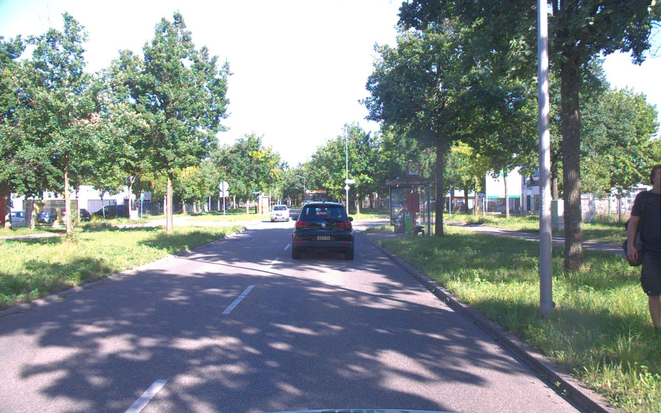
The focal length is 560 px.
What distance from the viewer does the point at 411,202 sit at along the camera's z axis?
75.8ft

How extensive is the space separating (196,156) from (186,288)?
1917cm

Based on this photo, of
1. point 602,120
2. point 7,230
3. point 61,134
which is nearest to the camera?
point 61,134

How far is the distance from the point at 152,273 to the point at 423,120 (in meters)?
12.9

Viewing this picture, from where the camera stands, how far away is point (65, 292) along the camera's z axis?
10738 mm

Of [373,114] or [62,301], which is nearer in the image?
[62,301]

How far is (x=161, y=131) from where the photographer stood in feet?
87.3

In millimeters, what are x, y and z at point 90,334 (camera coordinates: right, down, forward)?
(-3061, 1556, 6931)

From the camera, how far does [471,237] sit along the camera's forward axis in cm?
2148

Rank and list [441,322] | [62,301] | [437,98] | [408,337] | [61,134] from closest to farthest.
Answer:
[408,337] < [441,322] < [62,301] < [61,134] < [437,98]

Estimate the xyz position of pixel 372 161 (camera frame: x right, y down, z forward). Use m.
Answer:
(4.00, -4.30, 60.61)

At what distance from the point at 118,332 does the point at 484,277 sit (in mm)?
6497

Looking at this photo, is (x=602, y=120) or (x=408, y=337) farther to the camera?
(x=602, y=120)

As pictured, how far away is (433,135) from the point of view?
72.5ft

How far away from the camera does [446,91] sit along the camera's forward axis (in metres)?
21.7

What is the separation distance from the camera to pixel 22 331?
742 centimetres

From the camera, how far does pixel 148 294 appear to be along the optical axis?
10372mm

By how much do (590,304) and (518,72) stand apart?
4.36m

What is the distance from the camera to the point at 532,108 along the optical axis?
20.3 metres

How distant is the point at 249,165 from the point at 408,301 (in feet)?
198

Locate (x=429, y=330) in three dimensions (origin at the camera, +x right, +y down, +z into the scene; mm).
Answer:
(1170, 1527, 6975)

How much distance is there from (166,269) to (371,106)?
10094mm

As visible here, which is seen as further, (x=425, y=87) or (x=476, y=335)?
(x=425, y=87)
